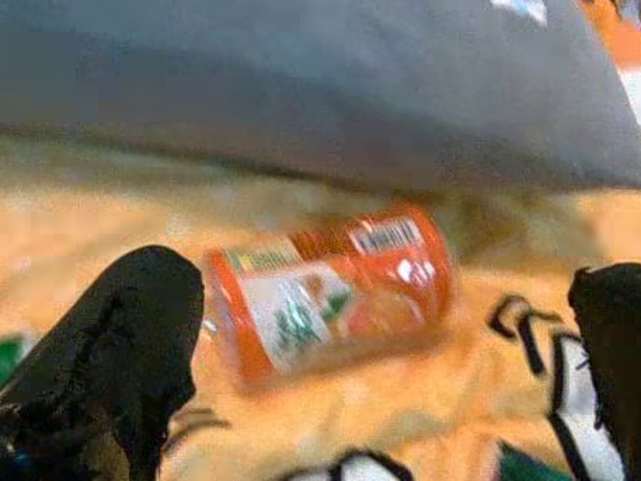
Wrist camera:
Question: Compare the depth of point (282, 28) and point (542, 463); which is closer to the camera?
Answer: Point (282, 28).

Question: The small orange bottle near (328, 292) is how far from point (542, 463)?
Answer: Approximately 11.0 cm.

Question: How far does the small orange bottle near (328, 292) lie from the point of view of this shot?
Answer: Approximately 22.1 cm.

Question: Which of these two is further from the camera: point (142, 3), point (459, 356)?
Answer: Point (459, 356).

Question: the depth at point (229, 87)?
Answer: Approximately 19.8 cm.

